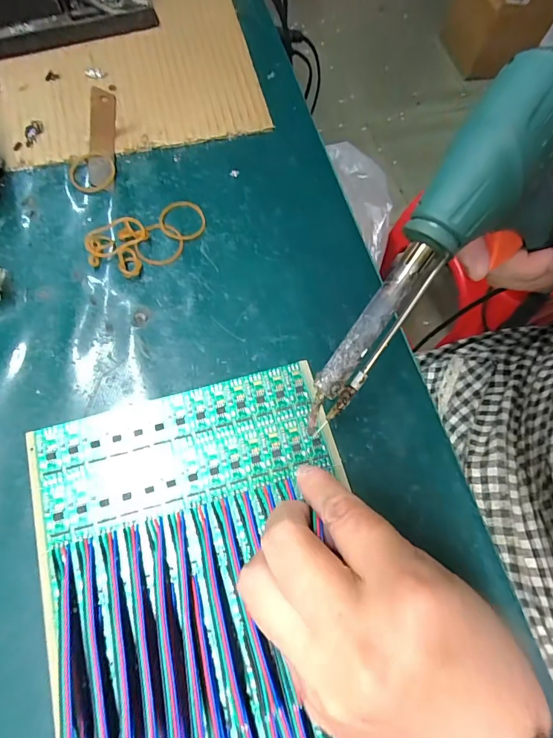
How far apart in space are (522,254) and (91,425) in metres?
0.26

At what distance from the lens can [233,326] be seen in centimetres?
26.2

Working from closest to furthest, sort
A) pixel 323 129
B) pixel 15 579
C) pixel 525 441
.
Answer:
pixel 15 579 → pixel 525 441 → pixel 323 129

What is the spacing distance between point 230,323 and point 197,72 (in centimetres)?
21.3

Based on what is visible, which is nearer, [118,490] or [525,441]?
[118,490]

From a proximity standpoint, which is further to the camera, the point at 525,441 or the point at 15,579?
the point at 525,441

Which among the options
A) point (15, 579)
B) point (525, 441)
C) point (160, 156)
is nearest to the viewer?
point (15, 579)

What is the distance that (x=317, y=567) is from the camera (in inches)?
5.86

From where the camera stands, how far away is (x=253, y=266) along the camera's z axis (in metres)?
0.28

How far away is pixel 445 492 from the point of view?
235 mm

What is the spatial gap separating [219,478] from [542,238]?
22.1 cm

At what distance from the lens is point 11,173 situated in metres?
0.29

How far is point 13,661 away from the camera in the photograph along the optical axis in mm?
196

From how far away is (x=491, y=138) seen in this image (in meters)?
0.18

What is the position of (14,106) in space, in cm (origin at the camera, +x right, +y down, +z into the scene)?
(-19.3, -19.3, 30.2)

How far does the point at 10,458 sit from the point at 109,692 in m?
0.13

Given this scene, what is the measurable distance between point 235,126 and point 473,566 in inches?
12.96

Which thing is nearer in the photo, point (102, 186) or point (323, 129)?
point (102, 186)

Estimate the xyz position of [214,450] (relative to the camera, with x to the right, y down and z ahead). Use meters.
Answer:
(-0.035, 0.046, 0.233)

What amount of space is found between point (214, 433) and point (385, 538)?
4.53 inches

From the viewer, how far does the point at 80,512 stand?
218 mm

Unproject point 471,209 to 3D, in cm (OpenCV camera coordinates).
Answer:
(8.4, -6.8, 18.0)

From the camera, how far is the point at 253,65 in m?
0.33
